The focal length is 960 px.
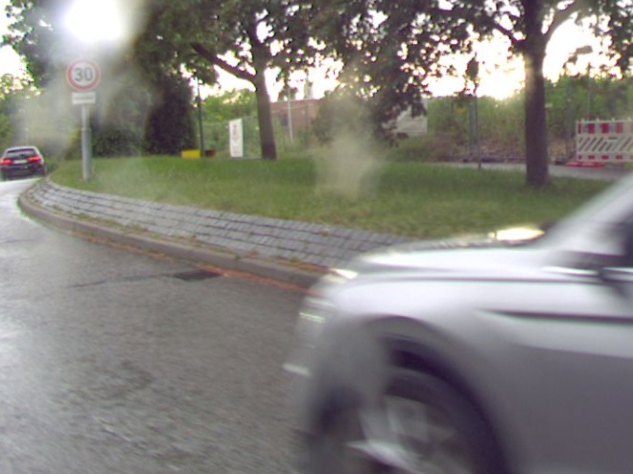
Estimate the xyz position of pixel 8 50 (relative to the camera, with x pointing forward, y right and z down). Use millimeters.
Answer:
(31008, -9536, -5759)

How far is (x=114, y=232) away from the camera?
12804 millimetres

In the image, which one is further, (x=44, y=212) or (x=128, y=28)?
(x=128, y=28)

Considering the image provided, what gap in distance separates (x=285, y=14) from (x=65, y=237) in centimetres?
480

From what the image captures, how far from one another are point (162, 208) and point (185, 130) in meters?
22.8

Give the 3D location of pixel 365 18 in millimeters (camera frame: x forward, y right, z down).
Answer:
(13564, 713, -3052)

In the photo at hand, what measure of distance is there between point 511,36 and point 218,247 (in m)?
8.26

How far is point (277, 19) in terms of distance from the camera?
1484 cm

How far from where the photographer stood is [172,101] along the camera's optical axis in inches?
1364

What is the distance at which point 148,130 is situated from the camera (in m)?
34.3

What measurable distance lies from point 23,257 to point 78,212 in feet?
10.4

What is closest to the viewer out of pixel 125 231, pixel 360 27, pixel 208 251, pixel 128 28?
pixel 208 251

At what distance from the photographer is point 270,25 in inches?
585

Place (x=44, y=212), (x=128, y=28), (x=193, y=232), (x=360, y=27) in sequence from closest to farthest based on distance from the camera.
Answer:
(x=193, y=232) < (x=360, y=27) < (x=44, y=212) < (x=128, y=28)

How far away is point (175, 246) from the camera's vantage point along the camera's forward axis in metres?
11.0

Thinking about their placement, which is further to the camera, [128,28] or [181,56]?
[181,56]

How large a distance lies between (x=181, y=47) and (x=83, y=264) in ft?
42.9

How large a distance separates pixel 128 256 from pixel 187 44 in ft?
40.7

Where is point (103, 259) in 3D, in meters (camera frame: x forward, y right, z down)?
(11.36, -2.36, 0.20)

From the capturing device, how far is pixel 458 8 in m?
14.8

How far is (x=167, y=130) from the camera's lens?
35091mm

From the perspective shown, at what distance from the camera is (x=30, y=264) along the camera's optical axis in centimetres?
1121
